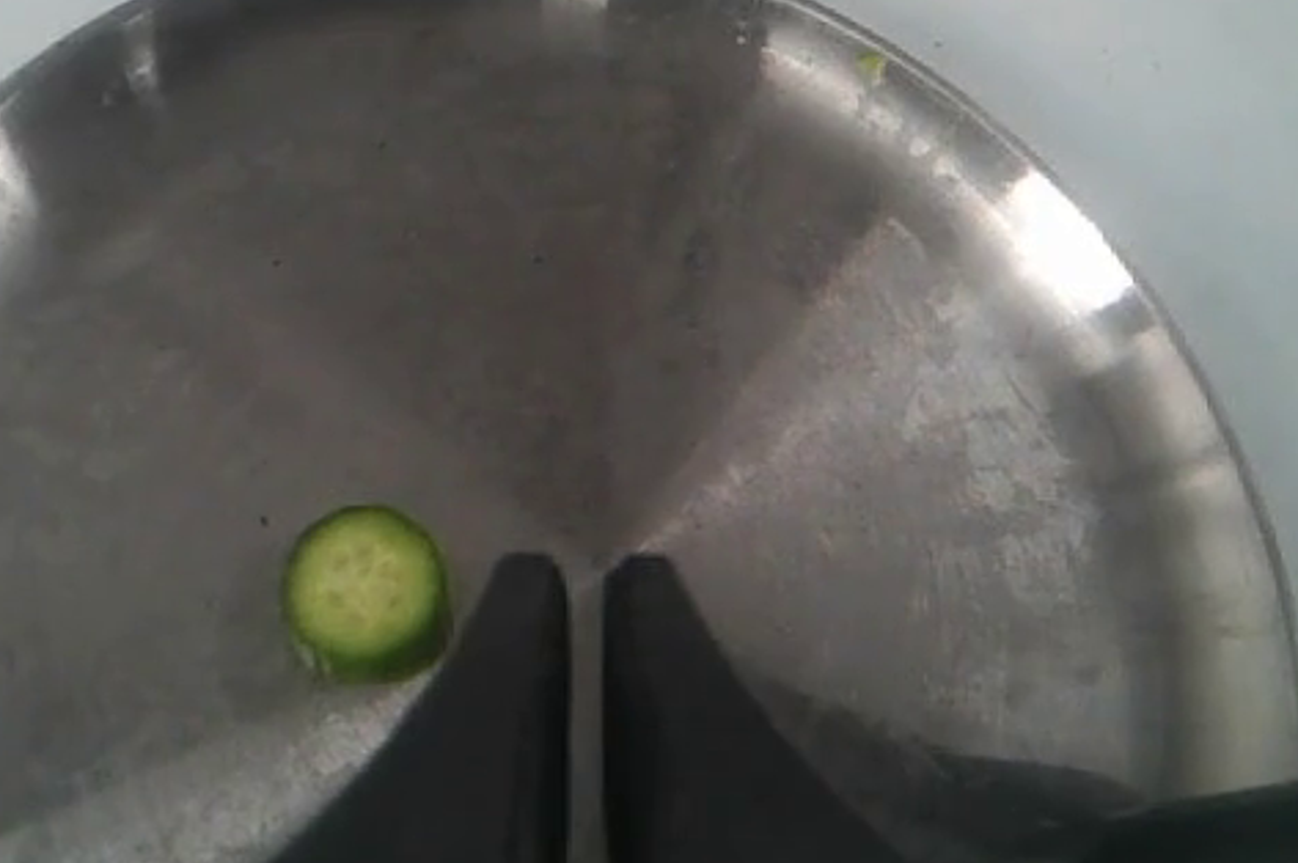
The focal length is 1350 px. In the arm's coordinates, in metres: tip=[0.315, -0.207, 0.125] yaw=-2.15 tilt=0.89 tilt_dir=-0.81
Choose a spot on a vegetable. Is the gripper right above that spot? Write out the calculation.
Vegetable: at (369, 592)
Spot straight below the gripper: (397, 816)
Error right in the image ≈ -0.008 m
Error up in the image ≈ 0.032 m
Image right, in the arm's axes = (cos(yaw), sin(yaw)) = (cos(-2.15), sin(-2.15)) = (-0.547, -0.837)
Image up, in the arm's axes = (-sin(yaw), cos(yaw)) = (0.837, -0.547)
Move = error right * image right + error up * image up = -0.008 * (-0.547, -0.837) + 0.032 * (0.837, -0.547) = (0.031, -0.011) m
Goal = tip + move = (0.315, -0.207) + (0.031, -0.011) = (0.346, -0.218) m
Distance to move = sqrt(0.031^2 + (-0.011)^2) = 0.033 m
Lined up (within 0.02 m)? 0.033 >= 0.02, so no
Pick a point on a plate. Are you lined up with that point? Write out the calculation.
Plate: at (111, 245)
Spot straight below the gripper: (397, 816)
Error right in the image ≈ -0.056 m
Error up in the image ≈ 0.090 m
Image right, in the arm's axes = (cos(yaw), sin(yaw)) = (cos(-2.15), sin(-2.15)) = (-0.547, -0.837)
Image up, in the arm's axes = (-sin(yaw), cos(yaw)) = (0.837, -0.547)
Move = error right * image right + error up * image up = -0.056 * (-0.547, -0.837) + 0.090 * (0.837, -0.547) = (0.106, -0.002) m
Goal = tip + move = (0.315, -0.207) + (0.106, -0.002) = (0.421, -0.209) m
Distance to move = sqrt(0.106^2 + (-0.002)^2) = 0.106 m
Lined up (within 0.02 m)? 0.106 >= 0.02, so no
